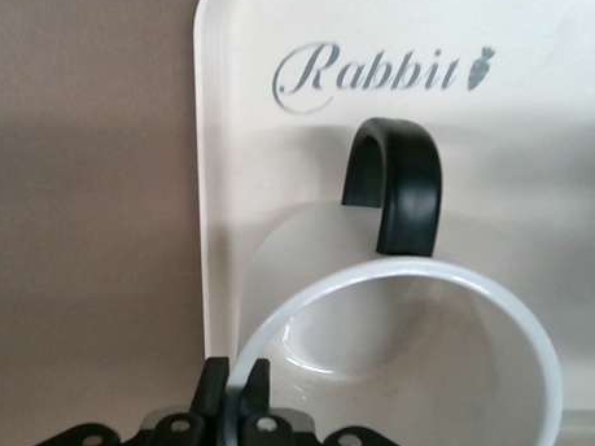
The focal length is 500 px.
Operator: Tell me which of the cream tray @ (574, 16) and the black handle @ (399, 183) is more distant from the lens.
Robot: The cream tray
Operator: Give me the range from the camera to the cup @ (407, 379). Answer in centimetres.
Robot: 20.4 cm
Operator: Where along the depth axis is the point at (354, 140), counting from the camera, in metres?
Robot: 0.183 m
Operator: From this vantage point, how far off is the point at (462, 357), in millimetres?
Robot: 185 mm
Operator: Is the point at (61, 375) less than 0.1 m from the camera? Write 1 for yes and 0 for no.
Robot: 0
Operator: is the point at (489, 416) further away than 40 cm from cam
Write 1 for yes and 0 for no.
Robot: 0
